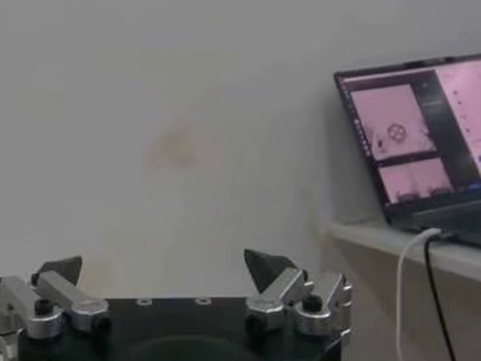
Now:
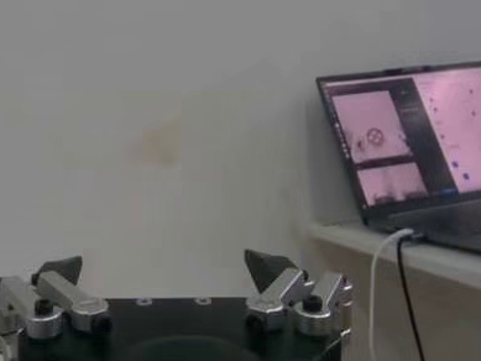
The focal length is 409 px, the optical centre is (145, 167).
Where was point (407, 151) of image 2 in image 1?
[430, 146]
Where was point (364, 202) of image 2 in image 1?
[386, 200]
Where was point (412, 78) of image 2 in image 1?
[434, 70]
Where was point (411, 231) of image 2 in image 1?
[439, 231]
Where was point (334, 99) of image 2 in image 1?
[353, 95]
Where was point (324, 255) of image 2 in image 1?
[346, 255]
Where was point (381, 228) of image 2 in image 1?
[406, 227]
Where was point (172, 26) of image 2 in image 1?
[185, 25]
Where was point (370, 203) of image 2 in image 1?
[393, 201]
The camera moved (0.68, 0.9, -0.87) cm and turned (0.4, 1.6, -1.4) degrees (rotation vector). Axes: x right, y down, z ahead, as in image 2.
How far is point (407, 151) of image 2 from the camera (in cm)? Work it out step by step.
Match in image 1: (430, 146)
Lens distortion: small
Corrected for the turn = (430, 146) rotated by (-0.4, -1.6, 1.4) degrees = (414, 156)
Disparity in x = 414 - 407 = 7 px, too small to triangulate
Estimated depth ≈ 66.4 cm
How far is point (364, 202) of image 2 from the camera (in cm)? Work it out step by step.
Match in image 1: (386, 200)
Lens distortion: small
Corrected for the turn = (386, 200) rotated by (-0.4, -1.6, 1.4) degrees = (370, 208)
Disparity in x = 370 - 364 = 6 px, too small to triangulate
Estimated depth ≈ 62.5 cm
